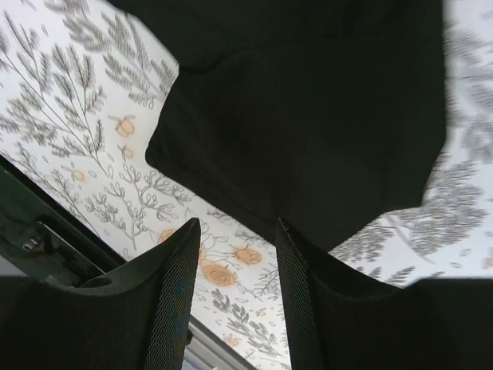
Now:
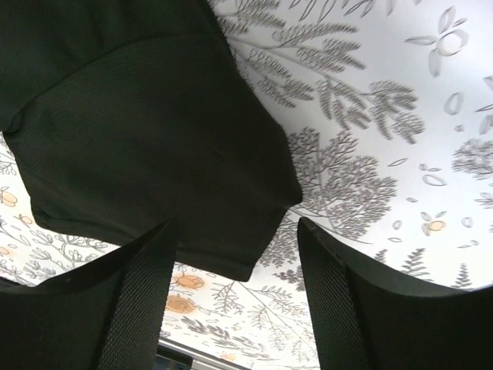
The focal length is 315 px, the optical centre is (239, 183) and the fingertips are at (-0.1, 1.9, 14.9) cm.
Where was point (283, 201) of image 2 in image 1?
[387, 204]
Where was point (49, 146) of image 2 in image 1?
[222, 93]
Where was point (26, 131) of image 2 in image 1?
[212, 72]
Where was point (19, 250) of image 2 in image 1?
[96, 180]
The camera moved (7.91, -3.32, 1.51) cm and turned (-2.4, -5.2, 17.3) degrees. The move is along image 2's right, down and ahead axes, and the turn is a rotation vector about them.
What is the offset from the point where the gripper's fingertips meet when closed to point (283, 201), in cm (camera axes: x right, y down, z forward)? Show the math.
Same point in image 1: (387, 204)
Lens distortion: small
Without the rotation = (387, 204) rotated by (2.4, 5.2, -17.3) degrees = (421, 140)
Shift in x = 421 - 283 = 138 px
Pixels from centre = 421 - 239 = 182 px
Depth = (focal length × move right - pixels from centre × move ahead) / shift = (315 × 7.91 - 182 × 1.51) / 138 = (2491.65 - 274.82) / 138 = 2216.83 / 138 = 16.1 cm
Right of the camera = (x - centre x) × depth / focal length = (283 - 239) × 16.1 / 315 = 2.2 cm
Down from the camera = (y - centre y) × depth / focal length = (201 - 183) × 16.1 / 315 = 0.9 cm
Offset = (right, down, depth) - fingertips = (2.2, 0.9, 16.1) - (-0.1, 1.9, 14.9) = (2.3, -1.0, 1.2) cm
Would closing now pinch that exact spot? no
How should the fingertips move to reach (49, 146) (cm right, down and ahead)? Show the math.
Same point in image 1: (222, 93)
Lens distortion: small
Without the rotation = (222, 93) rotated by (2.4, 5.2, -17.3) degrees = (222, 84)
Shift in x = 222 - 49 = 173 px
Pixels from centre = 222 - 239 = -17 px
Depth = (focal length × move right - pixels from centre × move ahead) / shift = (315 × 7.91 - (-17) × 1.51) / 173 = (2491.65 - (-25.67)) / 173 = 2517.32 / 173 = 14.6 cm
Right of the camera = (x - centre x) × depth / focal length = (49 - 239) × 14.6 / 315 = -8.8 cm
Down from the camera = (y - centre y) × depth / focal length = (146 - 183) × 14.6 / 315 = -1.7 cm
Offset = (right, down, depth) - fingertips = (-8.8, -1.7, 14.6) - (-0.1, 1.9, 14.9) = (-8.7, -3.6, -0.3) cm
Would closing now pinch that exact spot? no
